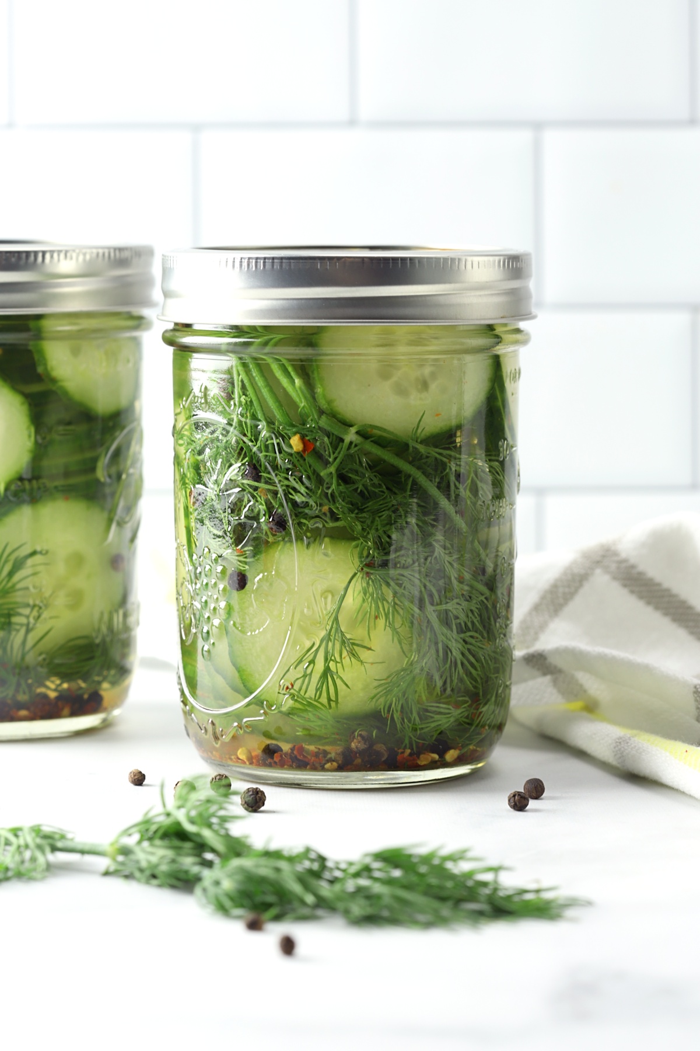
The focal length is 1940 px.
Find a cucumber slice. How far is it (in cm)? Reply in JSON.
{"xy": [301, 622], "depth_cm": 46.9}
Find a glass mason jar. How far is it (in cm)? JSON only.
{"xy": [343, 505], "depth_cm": 46.1}
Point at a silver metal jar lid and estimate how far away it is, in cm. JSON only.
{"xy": [346, 285], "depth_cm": 45.5}
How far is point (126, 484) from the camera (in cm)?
54.4
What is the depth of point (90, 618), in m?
0.53
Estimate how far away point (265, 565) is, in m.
0.47
